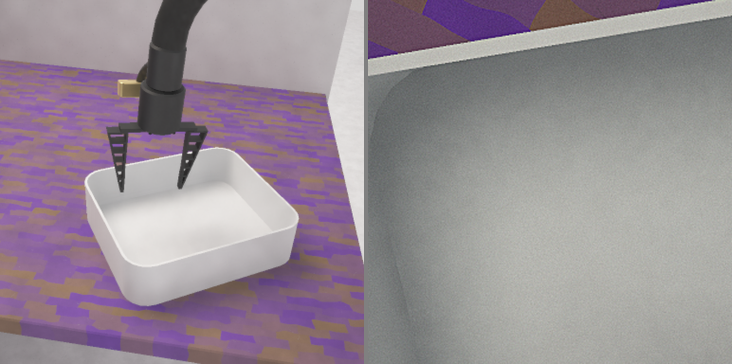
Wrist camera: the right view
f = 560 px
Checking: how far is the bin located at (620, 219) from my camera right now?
19.8 cm
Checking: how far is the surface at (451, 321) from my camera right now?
21.8 cm
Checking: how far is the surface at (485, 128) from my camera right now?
19.6 cm
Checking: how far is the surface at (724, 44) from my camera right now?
17.6 cm
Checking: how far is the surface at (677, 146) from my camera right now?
18.8 cm
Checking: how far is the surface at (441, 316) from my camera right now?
21.8 cm
